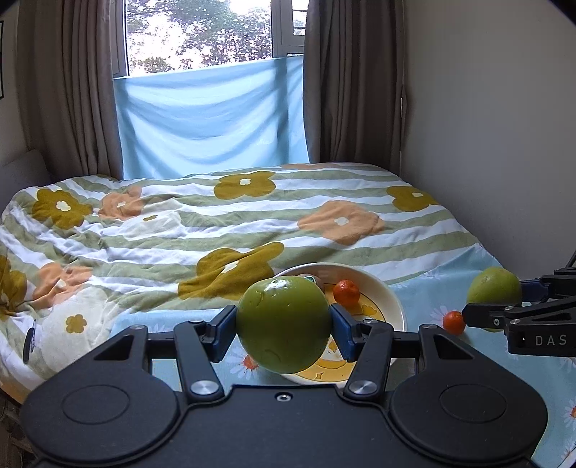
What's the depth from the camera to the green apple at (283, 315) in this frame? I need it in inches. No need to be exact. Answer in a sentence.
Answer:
The distance from the camera to the green apple at (283, 315) is 5in.
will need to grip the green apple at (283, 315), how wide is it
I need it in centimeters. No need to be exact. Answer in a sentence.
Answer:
The breadth of the green apple at (283, 315) is about 5cm.
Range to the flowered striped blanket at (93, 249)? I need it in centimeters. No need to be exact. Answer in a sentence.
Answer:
The flowered striped blanket at (93, 249) is at a depth of 82cm.
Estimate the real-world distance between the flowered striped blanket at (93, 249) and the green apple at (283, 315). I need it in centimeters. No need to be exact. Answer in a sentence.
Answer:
A string stretched from the flowered striped blanket at (93, 249) to the green apple at (283, 315) would measure 100cm.
